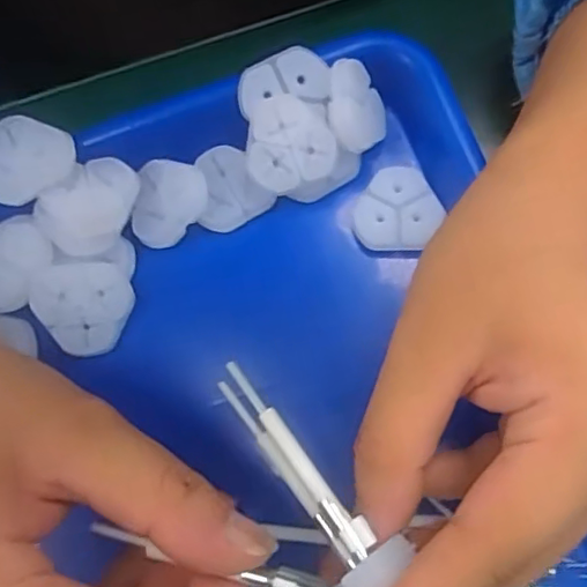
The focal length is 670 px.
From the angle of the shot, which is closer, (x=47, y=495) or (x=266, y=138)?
(x=47, y=495)

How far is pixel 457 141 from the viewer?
0.26 m

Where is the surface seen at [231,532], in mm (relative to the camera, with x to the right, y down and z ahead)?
(-16, 62, 175)

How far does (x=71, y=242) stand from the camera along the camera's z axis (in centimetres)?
27.9

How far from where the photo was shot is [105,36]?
1.121ft

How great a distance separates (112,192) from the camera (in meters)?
0.28

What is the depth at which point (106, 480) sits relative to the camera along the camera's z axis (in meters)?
0.18

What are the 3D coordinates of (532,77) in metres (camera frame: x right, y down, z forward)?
(0.096, -0.086, 0.260)

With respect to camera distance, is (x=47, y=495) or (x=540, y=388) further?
(x=47, y=495)

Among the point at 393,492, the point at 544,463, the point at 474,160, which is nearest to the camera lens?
the point at 544,463

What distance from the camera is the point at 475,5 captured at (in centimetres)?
30.7

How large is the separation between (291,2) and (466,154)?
0.14 meters

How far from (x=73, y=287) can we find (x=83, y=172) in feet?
0.15

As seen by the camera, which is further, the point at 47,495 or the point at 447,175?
the point at 447,175

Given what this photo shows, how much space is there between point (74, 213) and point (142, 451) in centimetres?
13.0

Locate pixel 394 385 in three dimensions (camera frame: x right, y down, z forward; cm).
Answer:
(2.8, 2.5, 17.7)

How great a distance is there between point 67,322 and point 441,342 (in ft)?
0.54

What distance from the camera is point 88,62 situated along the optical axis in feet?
1.13

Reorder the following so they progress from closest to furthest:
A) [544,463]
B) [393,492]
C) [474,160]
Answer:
[544,463]
[393,492]
[474,160]

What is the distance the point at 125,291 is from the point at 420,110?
0.14 m

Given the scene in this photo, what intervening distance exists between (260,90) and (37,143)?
0.09 m

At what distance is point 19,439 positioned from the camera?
179 mm

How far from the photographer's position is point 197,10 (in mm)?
344
